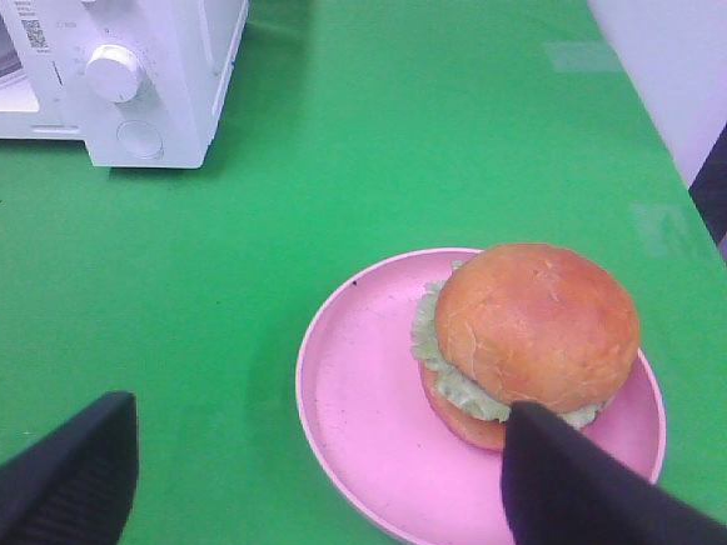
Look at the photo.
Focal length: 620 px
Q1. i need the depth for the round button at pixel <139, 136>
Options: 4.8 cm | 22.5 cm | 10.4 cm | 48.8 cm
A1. 48.8 cm

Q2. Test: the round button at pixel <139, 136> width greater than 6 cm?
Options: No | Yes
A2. No

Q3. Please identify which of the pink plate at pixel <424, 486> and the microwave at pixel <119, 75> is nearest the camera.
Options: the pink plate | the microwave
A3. the pink plate

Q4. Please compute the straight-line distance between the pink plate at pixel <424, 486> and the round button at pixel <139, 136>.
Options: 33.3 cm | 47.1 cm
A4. 33.3 cm

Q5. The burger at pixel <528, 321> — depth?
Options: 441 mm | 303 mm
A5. 303 mm

